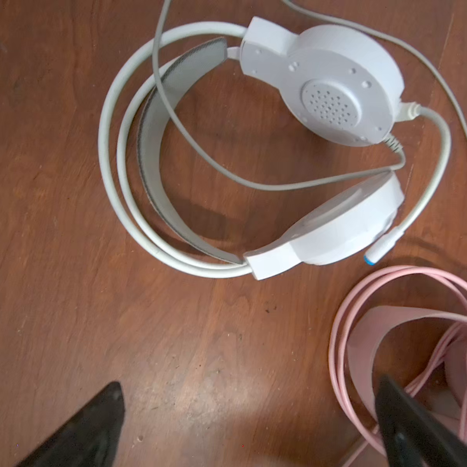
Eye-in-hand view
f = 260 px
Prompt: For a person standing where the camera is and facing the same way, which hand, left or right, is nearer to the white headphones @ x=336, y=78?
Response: Right

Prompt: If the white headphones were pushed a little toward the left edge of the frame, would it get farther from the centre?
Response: No

